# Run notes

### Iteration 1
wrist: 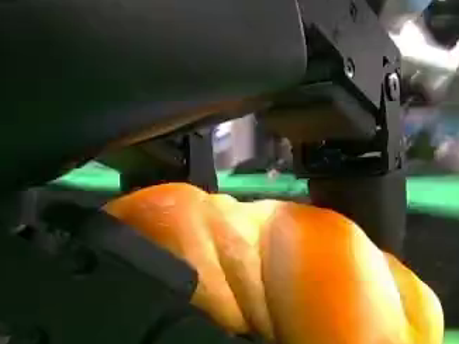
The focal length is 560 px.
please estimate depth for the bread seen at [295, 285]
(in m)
0.11 m
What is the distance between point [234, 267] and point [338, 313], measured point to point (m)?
0.02 m
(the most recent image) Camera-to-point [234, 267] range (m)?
0.11 m

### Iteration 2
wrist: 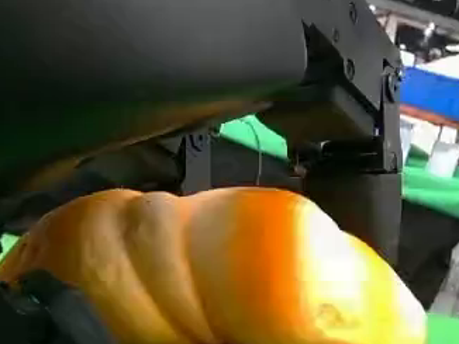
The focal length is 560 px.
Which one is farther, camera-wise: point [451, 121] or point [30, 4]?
Point [451, 121]
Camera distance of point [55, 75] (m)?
0.06 m

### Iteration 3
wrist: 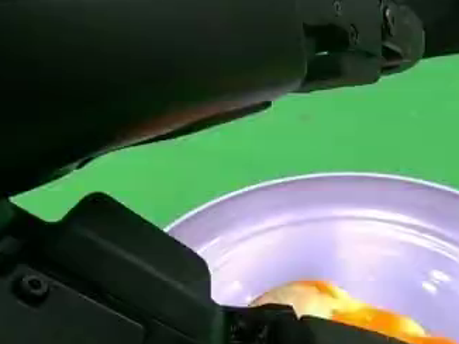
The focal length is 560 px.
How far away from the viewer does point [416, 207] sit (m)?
0.26 m
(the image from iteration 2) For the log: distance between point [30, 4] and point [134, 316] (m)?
0.05 m

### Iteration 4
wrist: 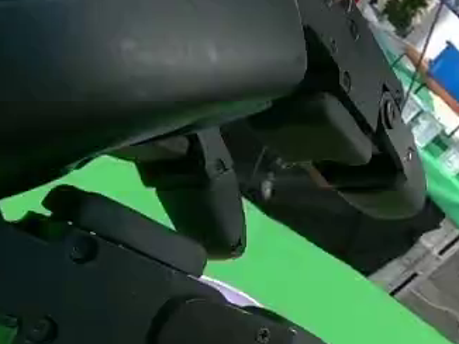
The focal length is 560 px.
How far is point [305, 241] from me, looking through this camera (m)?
0.60 m
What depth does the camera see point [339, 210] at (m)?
1.04 m
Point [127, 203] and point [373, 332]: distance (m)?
0.28 m
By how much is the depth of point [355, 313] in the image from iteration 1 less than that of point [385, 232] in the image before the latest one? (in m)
0.15 m
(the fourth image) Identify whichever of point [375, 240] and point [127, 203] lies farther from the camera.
Point [375, 240]
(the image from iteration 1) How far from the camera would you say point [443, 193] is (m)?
0.90 m
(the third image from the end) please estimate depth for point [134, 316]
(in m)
0.09 m
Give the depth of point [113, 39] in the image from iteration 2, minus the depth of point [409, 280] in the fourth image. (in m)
-1.04 m
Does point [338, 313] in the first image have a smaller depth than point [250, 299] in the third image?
Yes
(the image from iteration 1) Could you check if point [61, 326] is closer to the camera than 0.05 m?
No
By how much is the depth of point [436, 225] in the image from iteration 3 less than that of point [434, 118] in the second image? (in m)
0.72 m
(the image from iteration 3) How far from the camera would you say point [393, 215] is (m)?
0.27 m
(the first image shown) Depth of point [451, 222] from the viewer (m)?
0.82 m
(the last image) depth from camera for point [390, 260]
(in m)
1.09 m
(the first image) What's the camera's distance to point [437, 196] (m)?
0.87 m
